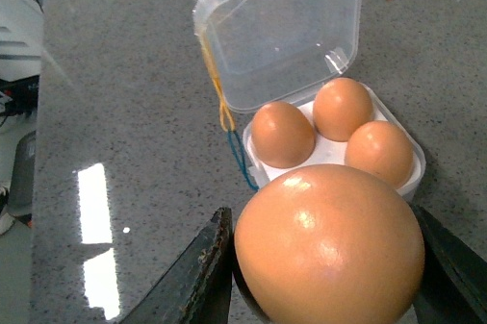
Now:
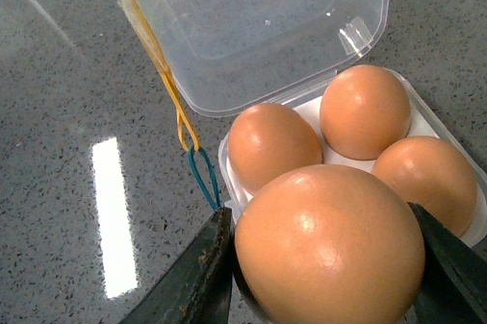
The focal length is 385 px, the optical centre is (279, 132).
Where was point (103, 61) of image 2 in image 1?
[140, 77]
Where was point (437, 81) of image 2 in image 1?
[395, 93]
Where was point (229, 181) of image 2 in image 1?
[250, 156]
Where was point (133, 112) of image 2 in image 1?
[168, 115]
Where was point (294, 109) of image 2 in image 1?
[296, 107]
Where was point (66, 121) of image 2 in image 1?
[114, 122]
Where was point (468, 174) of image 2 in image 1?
[406, 143]
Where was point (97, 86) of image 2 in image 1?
[137, 96]
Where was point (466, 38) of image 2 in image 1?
[416, 64]
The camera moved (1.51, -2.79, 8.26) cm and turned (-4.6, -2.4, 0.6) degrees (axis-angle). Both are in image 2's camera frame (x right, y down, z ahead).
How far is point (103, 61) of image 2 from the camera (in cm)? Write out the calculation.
Match in image 1: (140, 77)
Lens distortion: small
With the camera's turn undone = (140, 77) rotated by (4.6, 2.4, -0.6) degrees = (155, 47)
Shift in x = 155 - 103 = 52 px
Pixels from centre = 155 - 279 = -124 px
Depth = (focal length × move right - pixels from centre × move ahead) / shift = (385 × 1.51 - (-124) × 8.26) / 52 = (581.35 - (-1024.24)) / 52 = 1605.59 / 52 = 30.9 cm
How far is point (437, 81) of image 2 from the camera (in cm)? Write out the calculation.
Match in image 1: (395, 93)
Lens distortion: small
With the camera's turn undone = (395, 93) rotated by (4.6, 2.4, -0.6) degrees = (414, 59)
Shift in x = 414 - 437 = -23 px
Pixels from centre = 414 - 279 = 135 px
Depth = (focal length × move right - pixels from centre × move ahead) / shift = (385 × 1.51 - 135 × 8.26) / (-23) = (581.35 - 1115.1) / (-23) = -533.75 / (-23) = 23.2 cm
